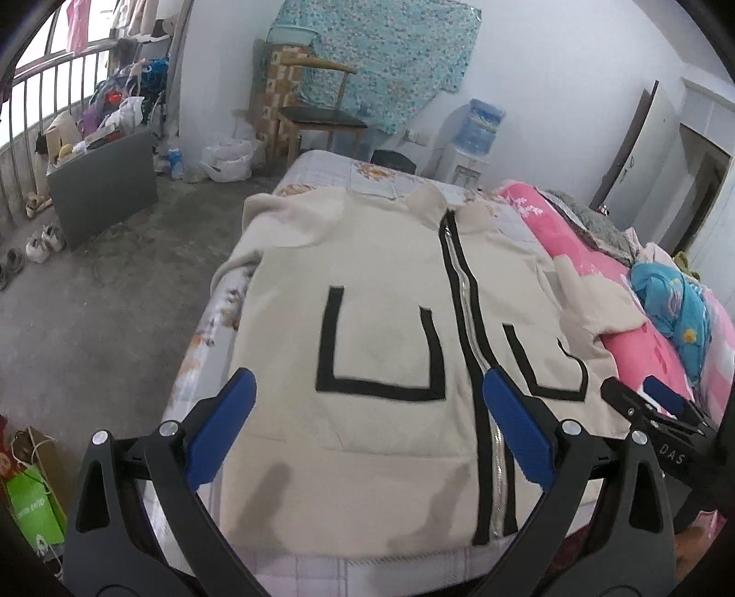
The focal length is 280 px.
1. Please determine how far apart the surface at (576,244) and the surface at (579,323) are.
Estimated: 34cm.
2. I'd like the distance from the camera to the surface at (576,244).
About 57cm from the camera.
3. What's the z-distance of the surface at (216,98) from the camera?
About 116cm from the camera.
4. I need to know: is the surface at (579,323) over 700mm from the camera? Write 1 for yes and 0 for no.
0
